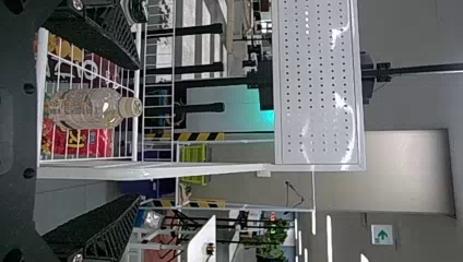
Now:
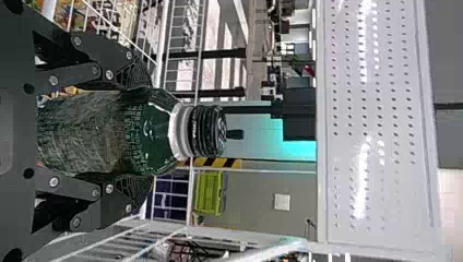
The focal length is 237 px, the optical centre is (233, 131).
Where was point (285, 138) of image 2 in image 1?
[262, 107]
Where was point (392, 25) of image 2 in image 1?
out of view
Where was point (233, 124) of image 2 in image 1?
[213, 98]
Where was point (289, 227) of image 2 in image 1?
[271, 192]
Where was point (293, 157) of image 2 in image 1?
[272, 128]
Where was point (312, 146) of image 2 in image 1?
hidden
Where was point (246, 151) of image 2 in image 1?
[228, 124]
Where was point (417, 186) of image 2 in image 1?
[348, 116]
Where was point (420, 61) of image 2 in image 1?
[352, 19]
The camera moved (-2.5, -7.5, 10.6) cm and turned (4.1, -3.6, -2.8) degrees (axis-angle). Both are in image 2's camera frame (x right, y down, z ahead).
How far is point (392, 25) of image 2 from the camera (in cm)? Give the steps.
In image 1: out of view, so can't triangulate
Depth by eye: about 44.0 cm
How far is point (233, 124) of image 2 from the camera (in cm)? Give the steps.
In image 1: (213, 98)
Lens distortion: small
With the camera's turn undone = (213, 98) rotated by (-4.1, 3.6, 2.8) degrees = (229, 115)
Disparity in y = 115 - 124 = -9 px, too small to triangulate
Depth by eye: about 217.0 cm
